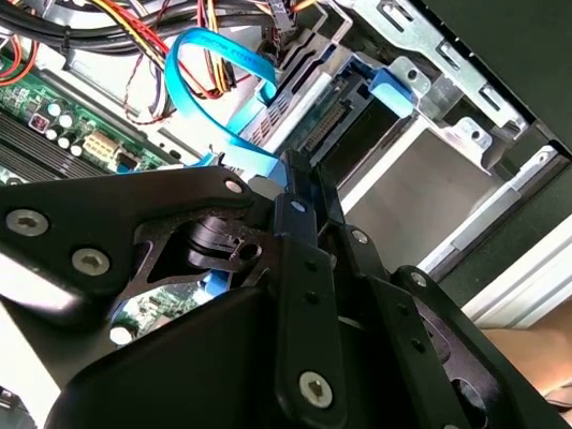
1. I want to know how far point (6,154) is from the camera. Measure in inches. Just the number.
11.0
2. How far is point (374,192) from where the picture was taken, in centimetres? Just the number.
29.0
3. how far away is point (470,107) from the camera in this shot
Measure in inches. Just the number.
6.2
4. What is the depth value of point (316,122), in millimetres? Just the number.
163
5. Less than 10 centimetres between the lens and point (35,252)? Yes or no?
yes
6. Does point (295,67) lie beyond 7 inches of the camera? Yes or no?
yes
